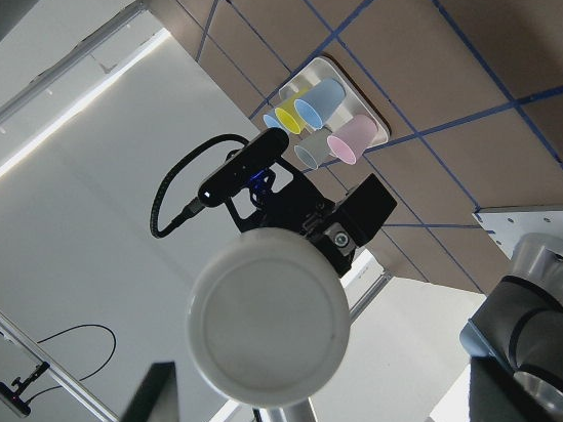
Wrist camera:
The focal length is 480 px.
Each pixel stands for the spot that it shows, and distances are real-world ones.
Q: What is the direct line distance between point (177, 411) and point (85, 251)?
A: 2.336 m
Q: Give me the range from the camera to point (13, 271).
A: 2.220 m
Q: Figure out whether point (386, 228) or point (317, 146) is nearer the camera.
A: Point (317, 146)
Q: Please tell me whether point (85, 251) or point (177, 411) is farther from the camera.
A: Point (85, 251)
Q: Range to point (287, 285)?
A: 0.179 m
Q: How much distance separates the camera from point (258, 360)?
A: 0.179 m
